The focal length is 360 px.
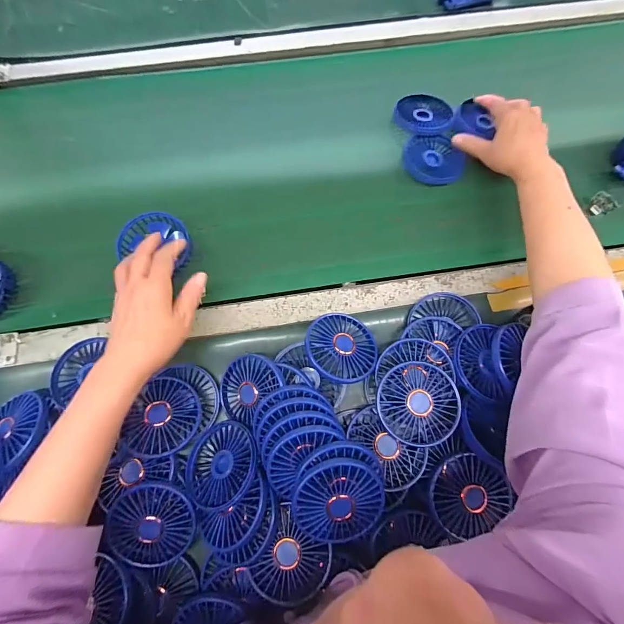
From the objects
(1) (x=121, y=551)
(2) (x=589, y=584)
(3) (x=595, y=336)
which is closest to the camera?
(2) (x=589, y=584)

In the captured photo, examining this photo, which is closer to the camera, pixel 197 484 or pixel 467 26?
pixel 197 484

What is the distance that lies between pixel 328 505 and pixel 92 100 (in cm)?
68.8

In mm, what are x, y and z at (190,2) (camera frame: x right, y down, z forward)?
(-201, -512, 589)

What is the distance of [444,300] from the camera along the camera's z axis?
0.447 m

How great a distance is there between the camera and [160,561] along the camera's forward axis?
1.197 ft

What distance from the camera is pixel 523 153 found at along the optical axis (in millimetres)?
426

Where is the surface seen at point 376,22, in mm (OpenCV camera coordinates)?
(107, -478, 588)

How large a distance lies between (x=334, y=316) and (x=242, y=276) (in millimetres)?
157

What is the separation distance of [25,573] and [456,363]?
0.410m

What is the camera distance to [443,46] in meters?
0.566

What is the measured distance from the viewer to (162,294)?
35.7cm

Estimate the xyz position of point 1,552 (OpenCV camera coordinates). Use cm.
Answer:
(-22.5, 17.4, 25.9)

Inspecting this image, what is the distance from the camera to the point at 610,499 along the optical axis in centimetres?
22.2

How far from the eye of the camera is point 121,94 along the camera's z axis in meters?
0.585

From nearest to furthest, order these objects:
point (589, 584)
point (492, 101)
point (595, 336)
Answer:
point (589, 584), point (595, 336), point (492, 101)

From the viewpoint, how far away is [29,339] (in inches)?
17.30

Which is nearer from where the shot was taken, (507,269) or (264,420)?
(264,420)

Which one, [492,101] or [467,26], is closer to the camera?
[492,101]

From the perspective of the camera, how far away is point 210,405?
0.428m

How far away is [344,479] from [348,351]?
0.142 m

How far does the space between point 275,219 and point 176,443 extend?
13.49 inches

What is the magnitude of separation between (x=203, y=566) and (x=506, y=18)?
879mm
